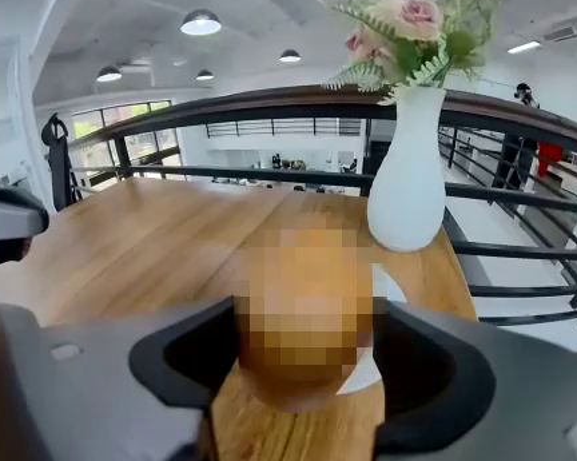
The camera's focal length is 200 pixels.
real distance the surface at <410, 52> to the surface at <396, 295> (m) ... 0.24
deeper object, the surface at <302, 40> vs the surface at <246, 82> ... surface at <246, 82>
the surface at <152, 243> → the surface at <246, 82> length (m) ... 7.18
relative depth the surface at <193, 79> wrt the surface at <396, 295> (m) ... 4.68
the surface at <410, 52> z-depth (m) ... 0.12
the surface at <152, 243> depth value (m) ... 0.33
distance camera to the surface at <178, 35> (m) ... 3.42
